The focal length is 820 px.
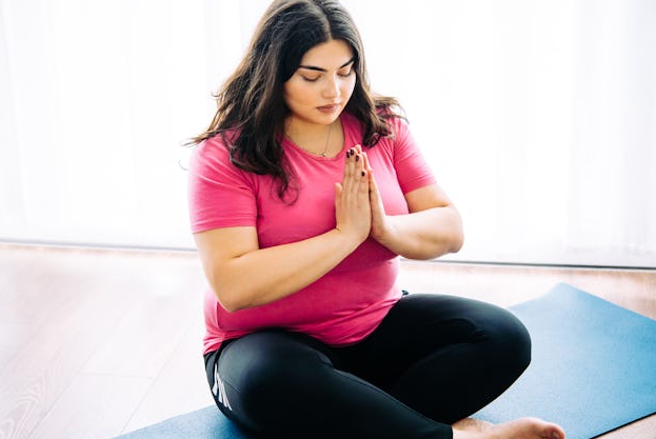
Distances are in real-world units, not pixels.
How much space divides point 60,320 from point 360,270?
1191 millimetres

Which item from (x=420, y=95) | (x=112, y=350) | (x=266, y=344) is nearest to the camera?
(x=266, y=344)

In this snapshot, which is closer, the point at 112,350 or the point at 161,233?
the point at 112,350

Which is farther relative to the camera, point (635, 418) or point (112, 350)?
point (112, 350)

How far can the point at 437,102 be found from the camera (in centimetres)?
286

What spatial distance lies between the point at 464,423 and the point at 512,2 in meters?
1.45

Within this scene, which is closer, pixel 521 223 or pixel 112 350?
pixel 112 350

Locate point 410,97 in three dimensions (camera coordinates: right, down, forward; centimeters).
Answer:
(29, -43, 287)

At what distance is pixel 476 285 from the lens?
9.17 feet

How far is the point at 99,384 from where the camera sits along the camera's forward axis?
2205 mm

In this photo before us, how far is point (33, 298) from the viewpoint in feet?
9.07

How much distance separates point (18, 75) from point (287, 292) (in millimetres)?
1911

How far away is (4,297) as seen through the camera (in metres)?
2.77

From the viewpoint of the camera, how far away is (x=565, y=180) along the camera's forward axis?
285cm

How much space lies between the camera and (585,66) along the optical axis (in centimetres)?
270

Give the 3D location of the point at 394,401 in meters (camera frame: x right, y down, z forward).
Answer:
(0.14, 0.38, 1.68)

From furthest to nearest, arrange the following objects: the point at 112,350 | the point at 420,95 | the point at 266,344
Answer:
the point at 420,95 → the point at 112,350 → the point at 266,344

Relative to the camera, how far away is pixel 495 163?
286 cm

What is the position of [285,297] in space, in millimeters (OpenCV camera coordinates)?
(-94, 173, 1808)

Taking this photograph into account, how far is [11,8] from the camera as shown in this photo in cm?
305

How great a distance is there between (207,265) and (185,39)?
1.45 metres

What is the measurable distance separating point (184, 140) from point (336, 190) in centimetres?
137

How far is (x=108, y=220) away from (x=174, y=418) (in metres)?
1.41
